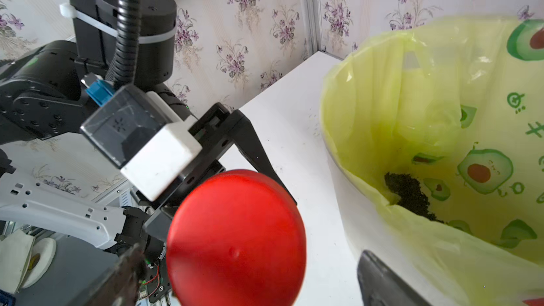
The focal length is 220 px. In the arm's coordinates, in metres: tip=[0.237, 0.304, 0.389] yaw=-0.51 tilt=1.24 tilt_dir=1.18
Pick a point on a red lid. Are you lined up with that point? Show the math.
Red lid: at (236, 234)
Going straight down, the gripper lands at: (248, 263)
Offset right in the picture ≈ -0.003 m
Offset up in the picture ≈ 0.009 m
Picture right, in the arm's axes = (cos(yaw), sin(yaw)) = (cos(-0.51), sin(-0.51)) = (0.873, -0.488)
Picture up, in the arm's axes = (-sin(yaw), cos(yaw)) = (0.488, 0.873)
Move = offset right × picture right + offset up × picture up = -0.003 × (0.873, -0.488) + 0.009 × (0.488, 0.873) = (0.002, 0.009) m
Goal = tip + move = (0.237, 0.304) + (0.002, 0.009) = (0.239, 0.313) m
Distance to move = √(0.002² + 0.009²) = 0.009 m
Lined up (within 0.02 m)? 0.009 < 0.02, so yes
